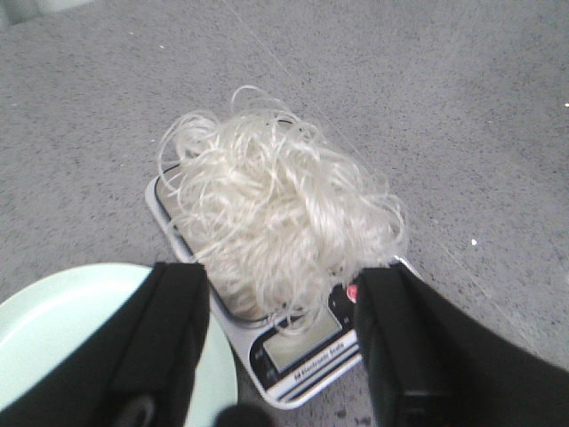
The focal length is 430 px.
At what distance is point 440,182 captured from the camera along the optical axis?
416 millimetres

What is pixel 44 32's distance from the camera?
18.44 inches

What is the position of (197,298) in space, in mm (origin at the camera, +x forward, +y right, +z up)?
(99, -20, -24)

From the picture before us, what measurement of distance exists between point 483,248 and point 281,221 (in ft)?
0.672

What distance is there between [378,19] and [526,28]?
0.639 ft

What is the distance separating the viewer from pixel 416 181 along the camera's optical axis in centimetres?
41.4

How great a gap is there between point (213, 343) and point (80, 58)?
332mm

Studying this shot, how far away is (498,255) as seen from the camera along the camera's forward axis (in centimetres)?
38.1

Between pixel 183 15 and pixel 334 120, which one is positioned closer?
pixel 334 120

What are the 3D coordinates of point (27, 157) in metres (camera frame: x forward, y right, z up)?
(0.385, -0.226, 0.032)

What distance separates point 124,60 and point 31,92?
0.094 metres

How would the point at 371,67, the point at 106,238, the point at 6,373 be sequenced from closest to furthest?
the point at 6,373
the point at 106,238
the point at 371,67

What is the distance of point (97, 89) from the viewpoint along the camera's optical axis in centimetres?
43.4

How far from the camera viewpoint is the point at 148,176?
0.385 metres

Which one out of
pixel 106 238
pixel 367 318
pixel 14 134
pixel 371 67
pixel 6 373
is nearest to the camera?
pixel 367 318

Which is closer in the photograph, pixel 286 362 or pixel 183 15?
pixel 286 362

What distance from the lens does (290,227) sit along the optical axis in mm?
278

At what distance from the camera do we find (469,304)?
0.353 metres

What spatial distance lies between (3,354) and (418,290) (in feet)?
0.995

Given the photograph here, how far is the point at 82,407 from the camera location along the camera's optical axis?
0.215 feet

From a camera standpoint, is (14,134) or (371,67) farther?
(371,67)

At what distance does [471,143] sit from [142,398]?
439 mm

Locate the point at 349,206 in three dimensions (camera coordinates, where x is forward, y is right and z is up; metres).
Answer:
(0.282, 0.042, -0.008)
